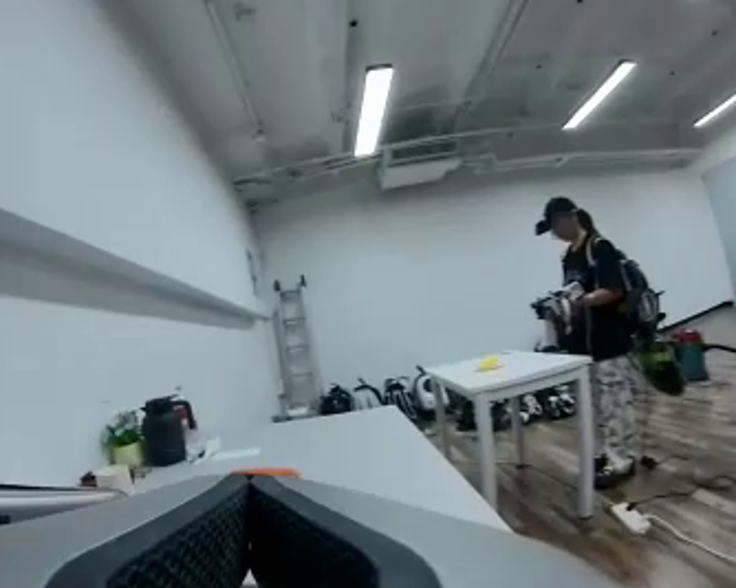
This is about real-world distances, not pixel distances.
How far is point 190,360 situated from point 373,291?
2655 mm

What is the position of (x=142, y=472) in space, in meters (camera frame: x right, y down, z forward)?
(-0.627, 0.542, 0.758)

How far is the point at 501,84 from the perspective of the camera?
3594 mm

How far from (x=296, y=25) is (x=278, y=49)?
240 mm

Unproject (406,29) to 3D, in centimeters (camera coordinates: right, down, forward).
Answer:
(45.7, -216.6, 248.7)

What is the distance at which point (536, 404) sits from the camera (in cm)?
282.3

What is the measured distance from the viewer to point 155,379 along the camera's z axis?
1203 mm

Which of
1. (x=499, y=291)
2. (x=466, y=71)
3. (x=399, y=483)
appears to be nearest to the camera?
(x=399, y=483)

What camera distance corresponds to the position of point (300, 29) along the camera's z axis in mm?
2075

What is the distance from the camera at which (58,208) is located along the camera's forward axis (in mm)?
621

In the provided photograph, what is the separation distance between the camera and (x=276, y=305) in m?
3.88

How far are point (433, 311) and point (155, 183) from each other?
10.797 ft

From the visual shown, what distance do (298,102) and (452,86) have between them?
168.7cm

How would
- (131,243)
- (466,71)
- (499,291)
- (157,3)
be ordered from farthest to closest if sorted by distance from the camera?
(499,291) → (466,71) → (157,3) → (131,243)

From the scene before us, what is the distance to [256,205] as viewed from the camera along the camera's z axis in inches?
164.21

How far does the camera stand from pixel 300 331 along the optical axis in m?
3.85

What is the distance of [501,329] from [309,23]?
358.5 cm

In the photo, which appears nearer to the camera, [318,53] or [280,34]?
[280,34]

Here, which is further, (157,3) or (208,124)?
(208,124)

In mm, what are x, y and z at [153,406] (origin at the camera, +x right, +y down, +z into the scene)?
(-642, 358, 856)

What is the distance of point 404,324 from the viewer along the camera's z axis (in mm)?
3970

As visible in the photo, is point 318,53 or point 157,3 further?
point 318,53

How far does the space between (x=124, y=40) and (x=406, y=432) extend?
7.156 ft
